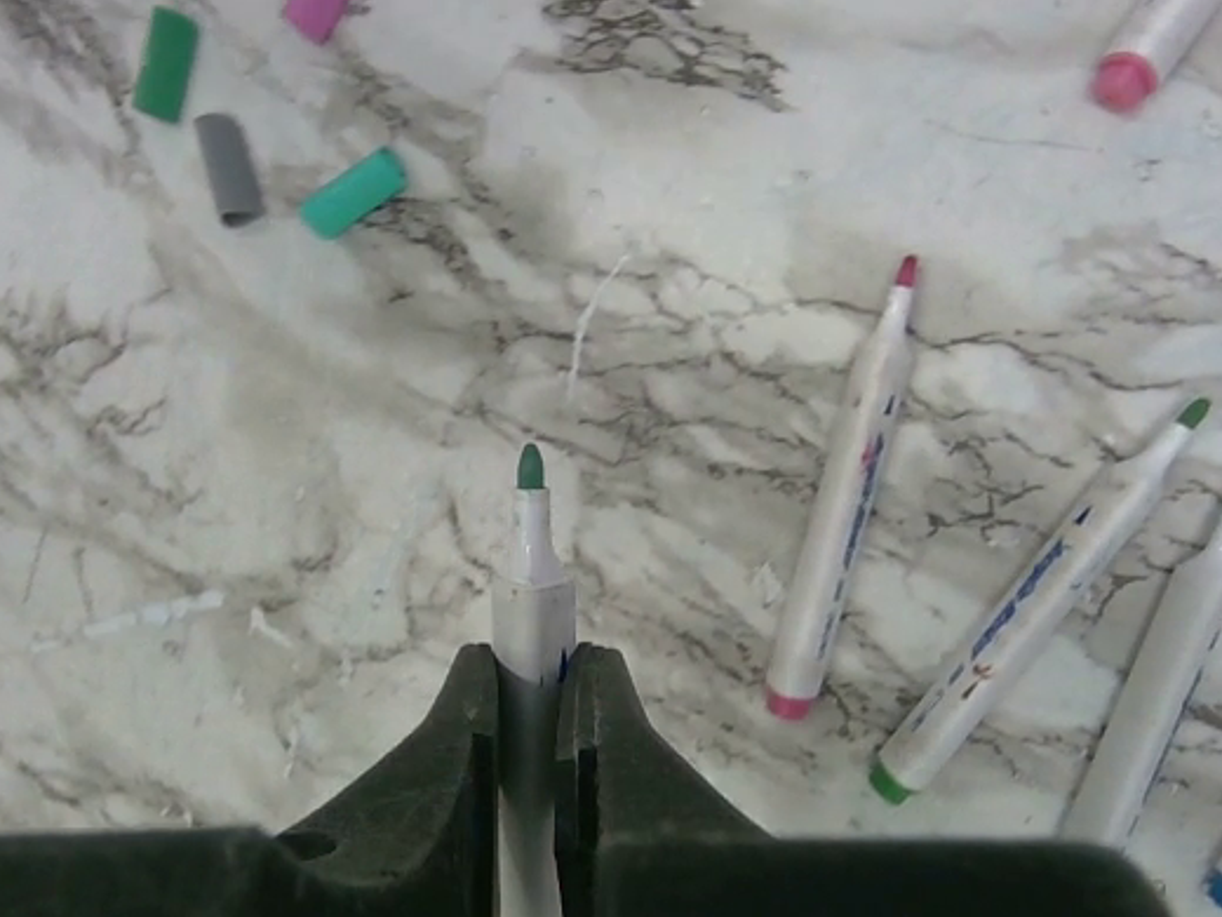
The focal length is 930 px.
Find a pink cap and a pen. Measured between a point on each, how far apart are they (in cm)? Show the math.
Pink cap: pixel (1124, 76), depth: about 18.9 cm
Pen: pixel (1117, 499), depth: about 19.6 cm
Difference across the image: about 8.7 cm
Depth difference = 19.6 - 18.9 = 0.7 cm
Straight-line distance = sqrt(difference across the image^2 + depth difference^2) = sqrt(8.7^2 + 0.7^2) = 8.7 cm
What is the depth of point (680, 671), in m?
0.24
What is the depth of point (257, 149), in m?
0.27
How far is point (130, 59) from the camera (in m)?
0.29
